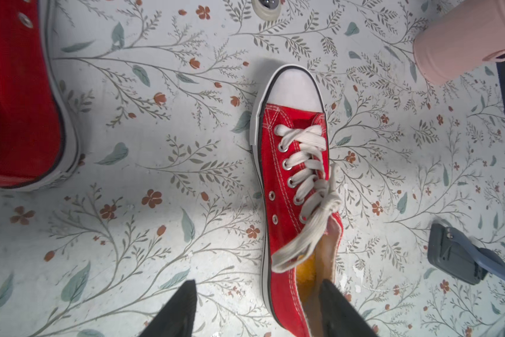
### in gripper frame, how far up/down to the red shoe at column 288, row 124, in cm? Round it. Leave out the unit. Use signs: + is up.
5

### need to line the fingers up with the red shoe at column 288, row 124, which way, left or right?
right

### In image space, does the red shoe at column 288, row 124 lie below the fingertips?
no

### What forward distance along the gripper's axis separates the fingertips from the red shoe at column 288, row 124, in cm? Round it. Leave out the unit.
12

